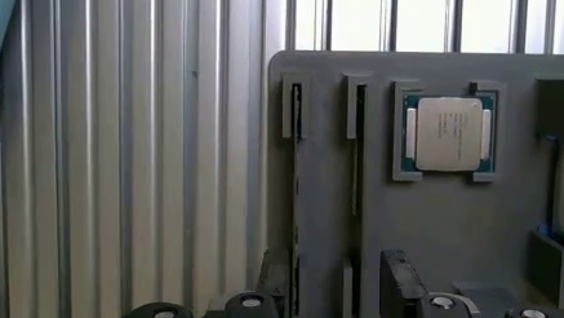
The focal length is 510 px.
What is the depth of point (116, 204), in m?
0.316
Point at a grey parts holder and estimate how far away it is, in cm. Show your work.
Position in the image: (341, 206)
Endpoints: (268, 214), (548, 218)
Size in pixels = √((548 − 268)² + (218 − 214)²) = 280 px
Actual size ≈ 17.2 cm
Distance = focal length × actual size / size in pixels = 510 × 17.2 / 280 = 31.3 cm
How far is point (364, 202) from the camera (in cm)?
28.6
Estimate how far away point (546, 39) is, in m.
0.309
